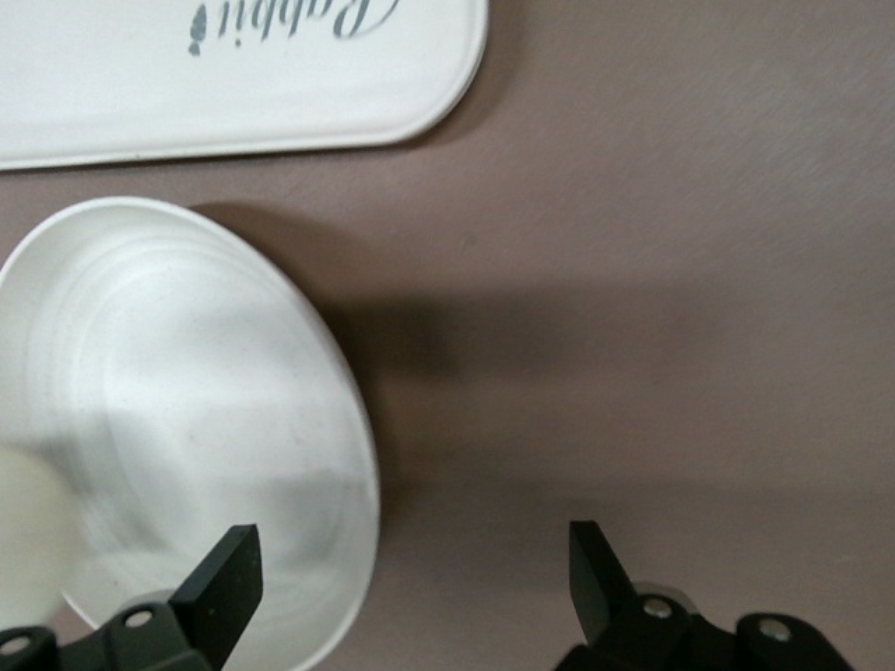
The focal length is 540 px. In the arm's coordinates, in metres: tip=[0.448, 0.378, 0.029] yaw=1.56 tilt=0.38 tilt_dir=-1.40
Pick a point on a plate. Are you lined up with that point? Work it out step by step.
Plate: pixel (175, 378)
Spot straight below the gripper: (453, 489)
Offset right in the picture ≈ -0.120 m
Offset up in the picture ≈ 0.033 m
Picture right, in the arm's axes = (cos(yaw), sin(yaw)) = (cos(1.56), sin(1.56)) = (0.011, 1.000)
Picture up, in the arm's axes = (-sin(yaw), cos(yaw)) = (-1.000, 0.011)
Move = offset right * picture right + offset up * picture up = -0.120 * (0.011, 1.000) + 0.033 * (-1.000, 0.011) = (-0.034, -0.120) m
Target = tip + move = (0.448, 0.378) + (-0.034, -0.120) = (0.414, 0.258) m
Length of the move = sqrt((-0.034)^2 + (-0.120)^2) = 0.125 m
Lined up (within 0.02 m)? 0.125 >= 0.02, so no
